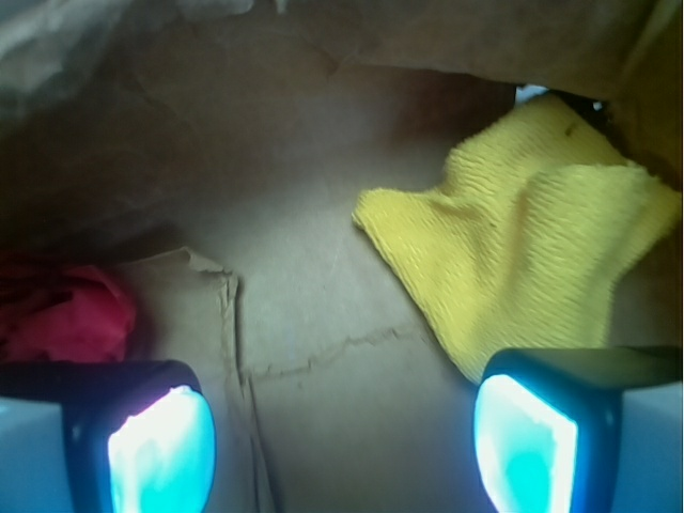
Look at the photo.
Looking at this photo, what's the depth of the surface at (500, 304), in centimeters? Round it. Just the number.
11
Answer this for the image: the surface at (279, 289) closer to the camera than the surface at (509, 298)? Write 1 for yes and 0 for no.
0
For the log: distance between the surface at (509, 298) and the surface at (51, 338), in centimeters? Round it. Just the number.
14
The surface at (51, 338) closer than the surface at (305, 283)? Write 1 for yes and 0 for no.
1
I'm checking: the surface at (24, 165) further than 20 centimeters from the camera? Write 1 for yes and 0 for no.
0
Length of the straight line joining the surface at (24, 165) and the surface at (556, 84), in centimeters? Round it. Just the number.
17
